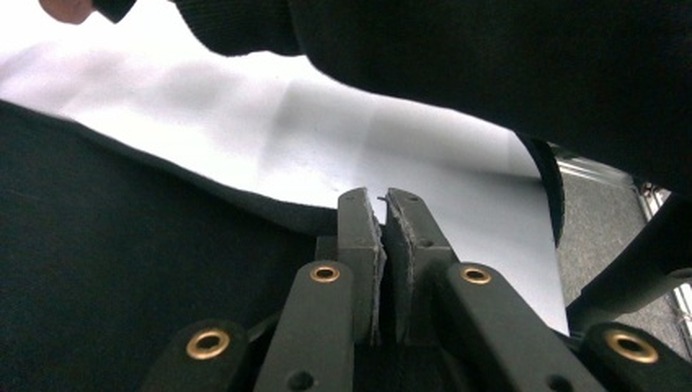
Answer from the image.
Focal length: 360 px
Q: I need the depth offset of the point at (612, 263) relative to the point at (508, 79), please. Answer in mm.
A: 198 mm.
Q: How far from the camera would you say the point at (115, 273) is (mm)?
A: I'd say 142 mm.
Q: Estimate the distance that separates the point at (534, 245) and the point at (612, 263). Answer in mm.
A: It comes to 210 mm.
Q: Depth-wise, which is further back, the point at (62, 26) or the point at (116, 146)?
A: I think the point at (62, 26).
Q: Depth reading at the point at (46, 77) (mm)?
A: I'd estimate 207 mm.
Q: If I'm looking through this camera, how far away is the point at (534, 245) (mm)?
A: Close to 184 mm.
